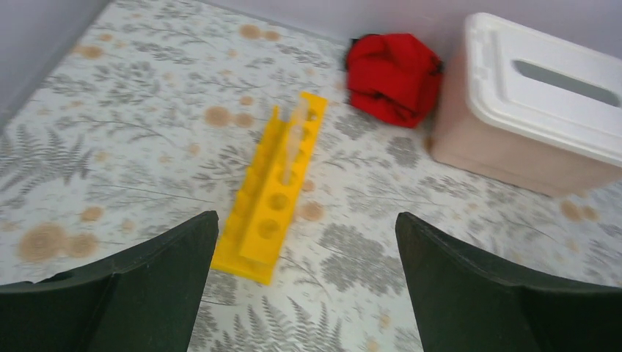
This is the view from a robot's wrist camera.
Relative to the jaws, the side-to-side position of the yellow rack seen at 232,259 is 93 mm left.
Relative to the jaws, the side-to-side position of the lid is 319 mm right.
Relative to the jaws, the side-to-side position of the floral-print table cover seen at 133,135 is 248 mm left.
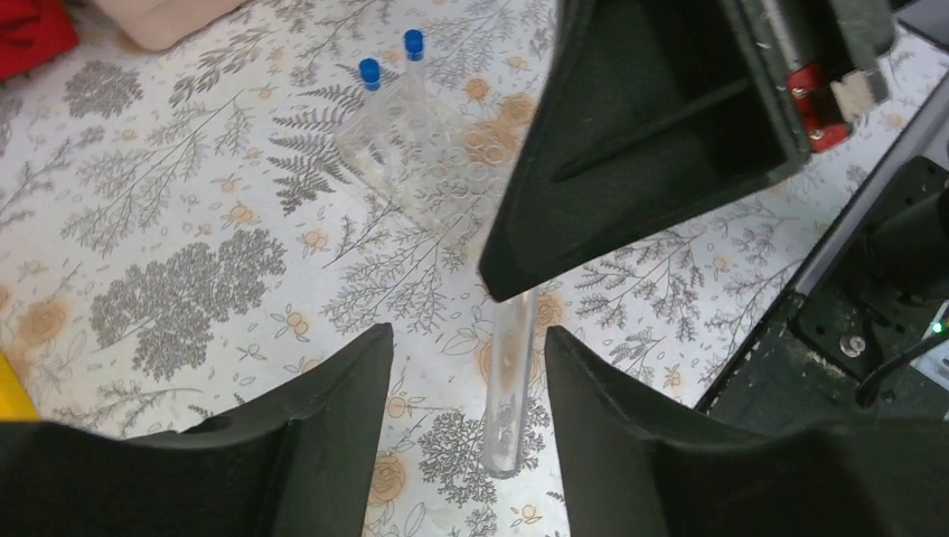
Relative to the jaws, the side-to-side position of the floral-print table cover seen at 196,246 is 197 mm left.
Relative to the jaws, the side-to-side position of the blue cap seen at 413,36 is 38 mm left.
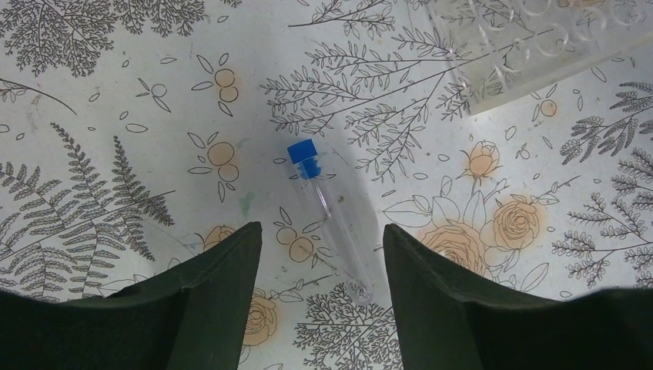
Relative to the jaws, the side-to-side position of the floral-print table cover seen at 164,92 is 76 mm left.
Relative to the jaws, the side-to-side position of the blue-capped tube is 2 mm right.
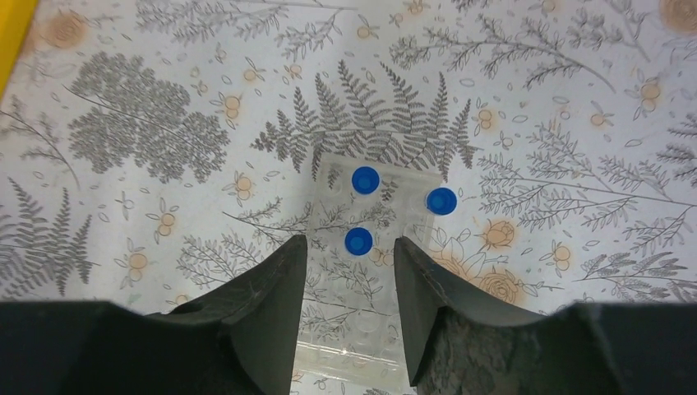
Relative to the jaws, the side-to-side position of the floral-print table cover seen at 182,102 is 123 mm left.
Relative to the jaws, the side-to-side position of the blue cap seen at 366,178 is 8 mm right.
